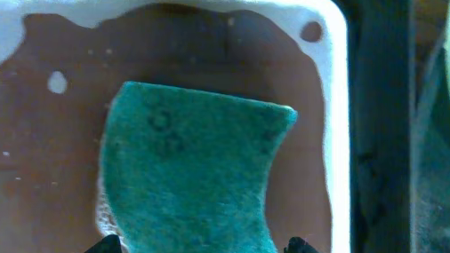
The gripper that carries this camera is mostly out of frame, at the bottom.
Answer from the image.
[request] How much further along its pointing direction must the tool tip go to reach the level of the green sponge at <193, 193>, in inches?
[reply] Still 0.7in.
